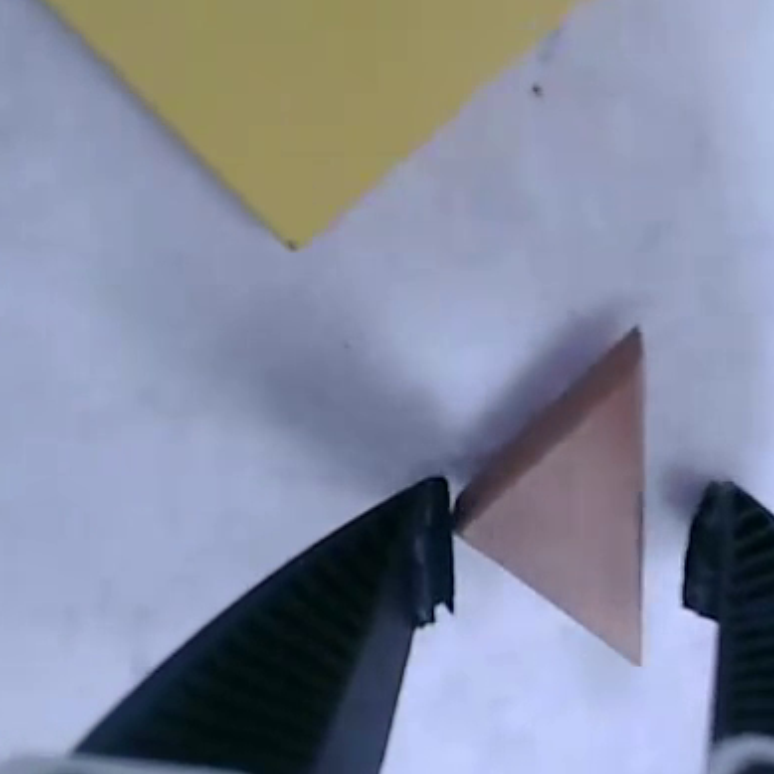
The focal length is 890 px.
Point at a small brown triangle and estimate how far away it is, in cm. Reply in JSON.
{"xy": [554, 510], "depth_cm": 11.0}
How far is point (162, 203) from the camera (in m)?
0.104
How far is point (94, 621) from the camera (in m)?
0.134
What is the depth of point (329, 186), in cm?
9.8
